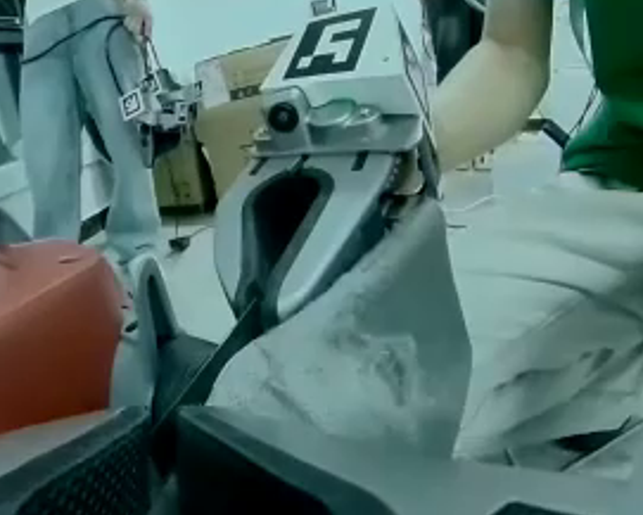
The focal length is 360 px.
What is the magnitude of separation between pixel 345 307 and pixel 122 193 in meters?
0.948

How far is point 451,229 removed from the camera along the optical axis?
4.123 ft

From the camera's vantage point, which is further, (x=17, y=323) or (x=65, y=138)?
(x=65, y=138)

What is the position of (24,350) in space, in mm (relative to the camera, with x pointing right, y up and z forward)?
(-101, -36, 95)

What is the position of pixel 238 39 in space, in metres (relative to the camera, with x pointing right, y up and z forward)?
(-0.506, 1.648, 2.421)

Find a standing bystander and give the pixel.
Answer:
(67,29)

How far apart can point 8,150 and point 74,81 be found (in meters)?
0.891

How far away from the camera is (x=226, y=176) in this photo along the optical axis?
4.608 feet

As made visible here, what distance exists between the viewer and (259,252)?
0.185 metres

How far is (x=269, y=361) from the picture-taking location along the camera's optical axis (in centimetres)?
13.6

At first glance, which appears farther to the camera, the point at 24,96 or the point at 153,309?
the point at 24,96

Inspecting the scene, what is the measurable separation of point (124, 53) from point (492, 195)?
1407mm

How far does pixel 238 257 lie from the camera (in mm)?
174

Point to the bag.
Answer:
(411,338)

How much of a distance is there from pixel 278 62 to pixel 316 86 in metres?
0.045

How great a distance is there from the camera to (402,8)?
2404mm

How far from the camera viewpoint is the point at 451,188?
1.608 m

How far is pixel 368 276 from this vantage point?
158mm

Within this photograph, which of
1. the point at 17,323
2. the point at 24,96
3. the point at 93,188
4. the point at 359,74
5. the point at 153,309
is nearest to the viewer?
the point at 17,323
